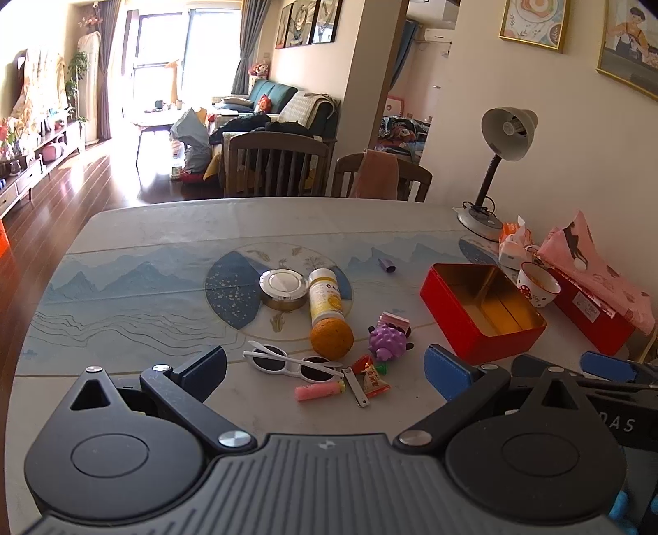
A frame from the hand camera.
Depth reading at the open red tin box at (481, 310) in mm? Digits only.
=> 542
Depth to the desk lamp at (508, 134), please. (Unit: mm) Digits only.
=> 609
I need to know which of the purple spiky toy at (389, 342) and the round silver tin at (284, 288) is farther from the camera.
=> round silver tin
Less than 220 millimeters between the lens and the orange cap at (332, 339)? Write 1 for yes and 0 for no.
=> 0
